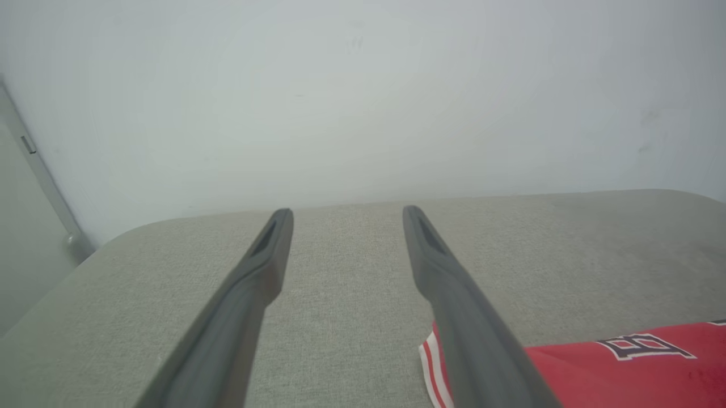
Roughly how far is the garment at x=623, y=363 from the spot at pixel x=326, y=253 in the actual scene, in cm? 29
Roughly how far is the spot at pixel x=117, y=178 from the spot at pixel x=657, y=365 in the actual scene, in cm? 86
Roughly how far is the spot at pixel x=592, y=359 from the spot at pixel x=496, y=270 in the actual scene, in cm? 12
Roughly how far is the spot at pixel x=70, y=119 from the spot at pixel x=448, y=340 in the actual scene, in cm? 77
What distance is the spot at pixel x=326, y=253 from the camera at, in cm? 35
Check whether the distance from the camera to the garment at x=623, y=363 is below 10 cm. no
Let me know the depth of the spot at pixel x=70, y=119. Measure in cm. 52
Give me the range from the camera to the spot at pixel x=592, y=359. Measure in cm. 20
